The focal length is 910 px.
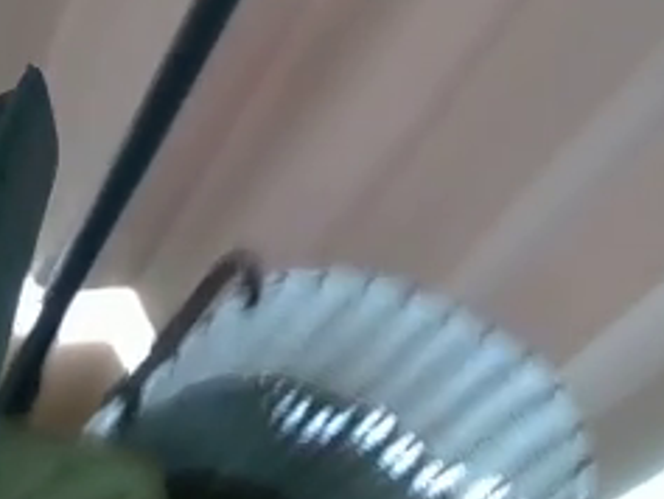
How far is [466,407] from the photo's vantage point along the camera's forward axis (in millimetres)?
786

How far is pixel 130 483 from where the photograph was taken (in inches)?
19.45

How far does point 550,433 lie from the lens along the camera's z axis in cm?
74.3

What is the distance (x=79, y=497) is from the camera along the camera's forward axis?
0.473 metres
